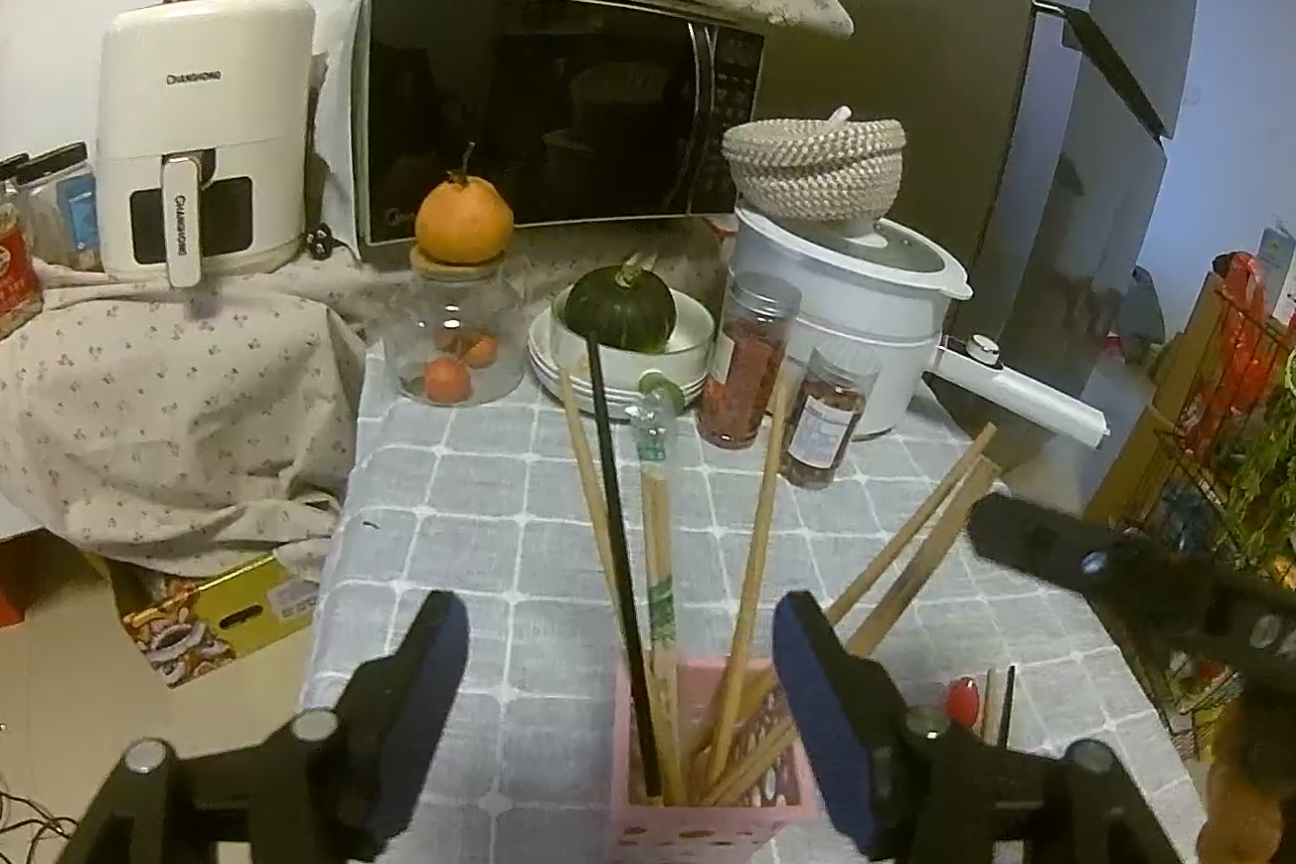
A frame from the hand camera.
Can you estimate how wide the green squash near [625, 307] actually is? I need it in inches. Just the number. 3.8
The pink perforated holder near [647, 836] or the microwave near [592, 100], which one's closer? pink perforated holder
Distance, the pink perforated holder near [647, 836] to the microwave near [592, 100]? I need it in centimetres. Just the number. 59.5
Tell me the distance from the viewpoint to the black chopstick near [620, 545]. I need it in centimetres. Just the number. 22.2
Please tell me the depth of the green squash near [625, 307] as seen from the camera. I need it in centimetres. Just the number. 51.6
